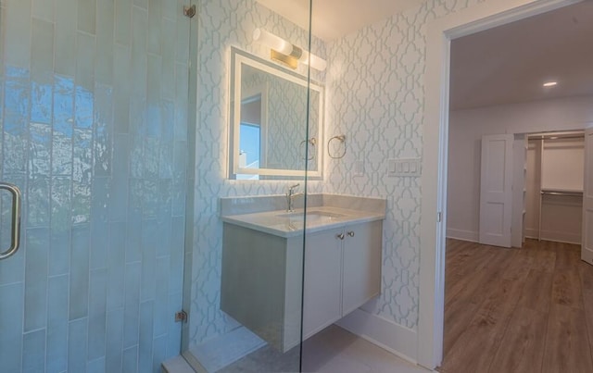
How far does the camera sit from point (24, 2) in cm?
112

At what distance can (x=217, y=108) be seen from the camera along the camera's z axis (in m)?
1.70

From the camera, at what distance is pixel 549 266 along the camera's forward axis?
3.61 metres

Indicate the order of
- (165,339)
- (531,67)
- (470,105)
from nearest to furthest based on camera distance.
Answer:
1. (165,339)
2. (531,67)
3. (470,105)

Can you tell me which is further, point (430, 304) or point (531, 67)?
point (531, 67)

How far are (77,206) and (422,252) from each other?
194 cm

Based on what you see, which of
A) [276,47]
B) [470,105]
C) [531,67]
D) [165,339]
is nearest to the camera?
[165,339]

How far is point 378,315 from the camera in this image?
75.6 inches

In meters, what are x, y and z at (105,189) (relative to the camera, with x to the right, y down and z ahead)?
(-0.97, 0.01, 1.33)

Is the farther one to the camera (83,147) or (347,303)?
(347,303)

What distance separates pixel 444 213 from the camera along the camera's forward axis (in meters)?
1.68

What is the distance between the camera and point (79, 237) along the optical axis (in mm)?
1264

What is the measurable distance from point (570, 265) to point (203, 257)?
484cm

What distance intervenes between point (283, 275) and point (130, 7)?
160cm

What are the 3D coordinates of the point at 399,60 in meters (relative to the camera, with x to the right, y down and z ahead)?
(0.72, -0.87, 1.83)

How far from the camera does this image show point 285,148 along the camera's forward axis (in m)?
2.07

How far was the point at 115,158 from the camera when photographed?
1.36 meters

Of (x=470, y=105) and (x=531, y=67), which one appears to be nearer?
(x=531, y=67)

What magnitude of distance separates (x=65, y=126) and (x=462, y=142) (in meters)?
5.78

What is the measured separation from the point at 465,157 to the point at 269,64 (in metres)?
4.64

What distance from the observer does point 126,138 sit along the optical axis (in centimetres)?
139

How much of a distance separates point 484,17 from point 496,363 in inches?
83.6

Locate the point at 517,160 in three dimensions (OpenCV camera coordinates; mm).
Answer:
(3833, -450, 4582)
